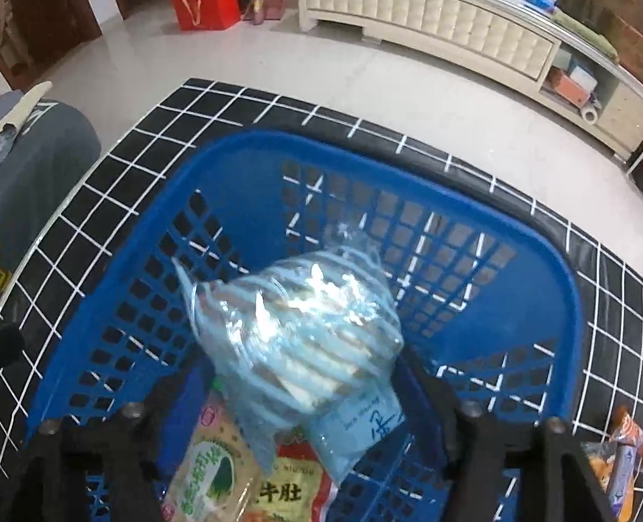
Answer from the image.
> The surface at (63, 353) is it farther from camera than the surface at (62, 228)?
No.
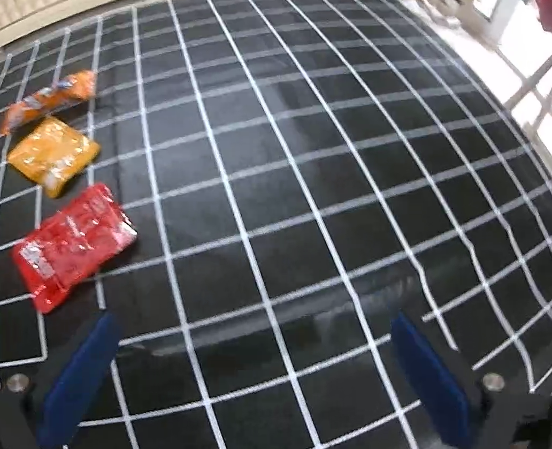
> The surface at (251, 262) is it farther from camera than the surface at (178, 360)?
Yes.
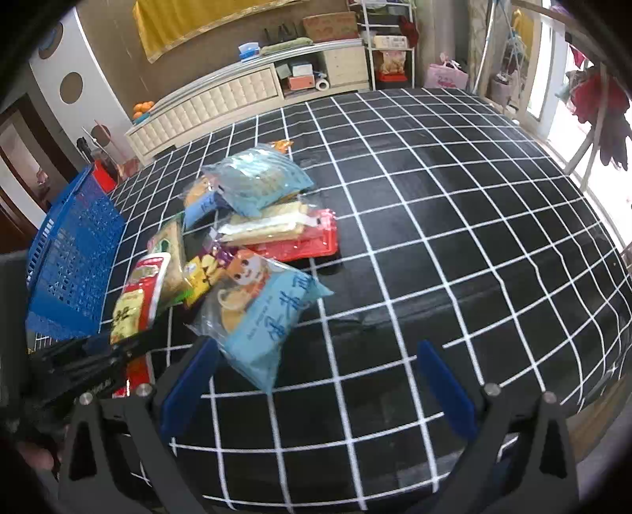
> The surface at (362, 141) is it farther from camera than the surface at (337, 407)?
Yes.
